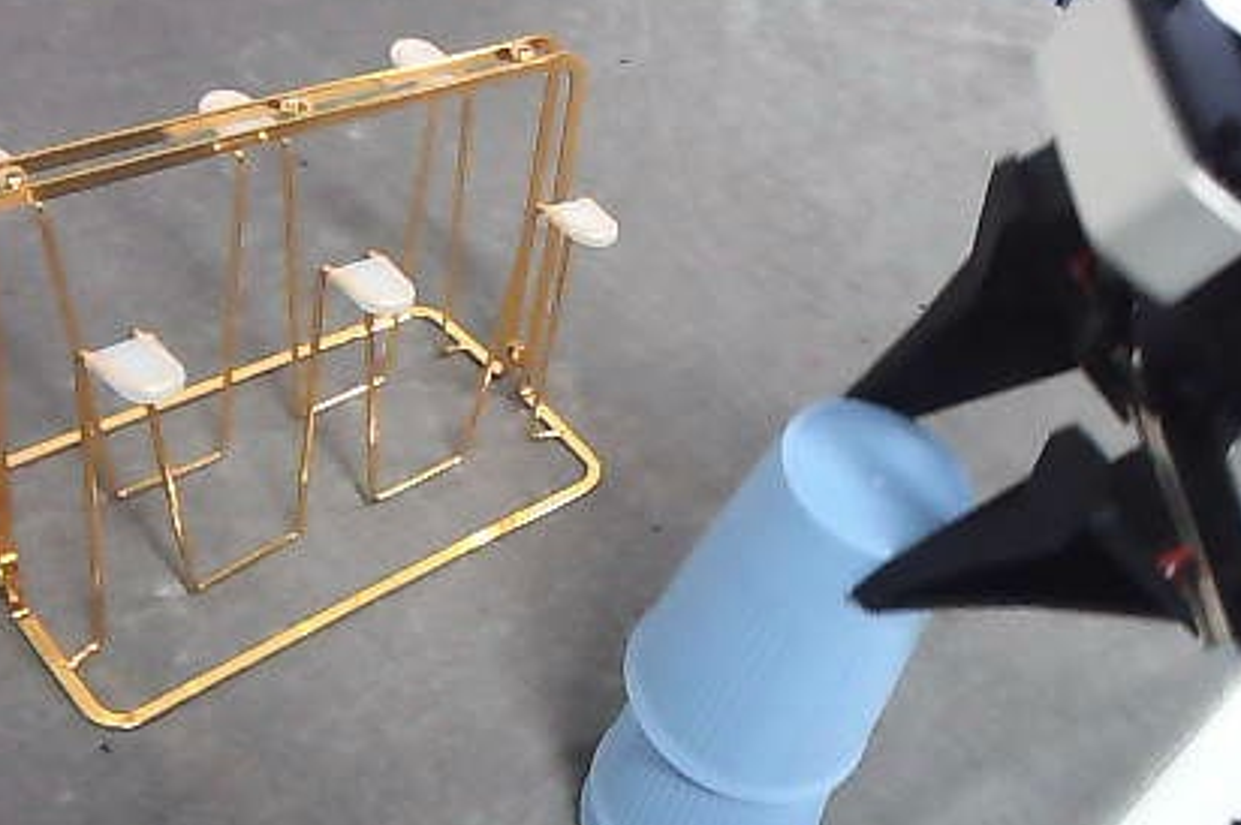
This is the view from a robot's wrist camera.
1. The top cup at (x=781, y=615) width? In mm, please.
I'd put it at 66 mm.
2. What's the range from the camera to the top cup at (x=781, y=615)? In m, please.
0.36 m from the camera.
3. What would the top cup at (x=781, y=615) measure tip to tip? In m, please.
Approximately 0.13 m.
